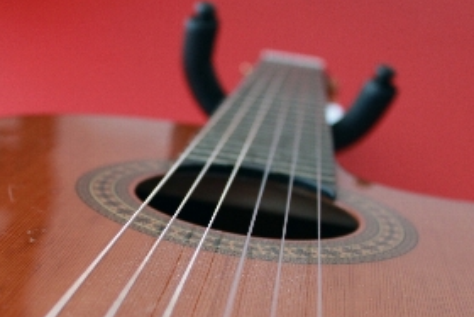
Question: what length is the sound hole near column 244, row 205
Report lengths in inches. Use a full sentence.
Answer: Measured along its longest side, the sound hole near column 244, row 205 is about 3.2 in.

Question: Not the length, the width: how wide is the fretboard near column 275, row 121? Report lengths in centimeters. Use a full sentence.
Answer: The fretboard near column 275, row 121 is approximately 6.4 cm in width.

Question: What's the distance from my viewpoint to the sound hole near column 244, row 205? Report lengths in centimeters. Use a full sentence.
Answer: Looking through the camera, the sound hole near column 244, row 205 is about 38.0 cm away.

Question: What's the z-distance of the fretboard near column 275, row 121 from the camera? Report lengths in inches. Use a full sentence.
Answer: Relative to the camera, the fretboard near column 275, row 121 sits at a depth of 17.7 in.

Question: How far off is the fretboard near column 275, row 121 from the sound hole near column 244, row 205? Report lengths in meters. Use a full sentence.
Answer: The real-world distance between the sound hole near column 244, row 205 and the fretboard near column 275, row 121 is approximately 0.081 m.

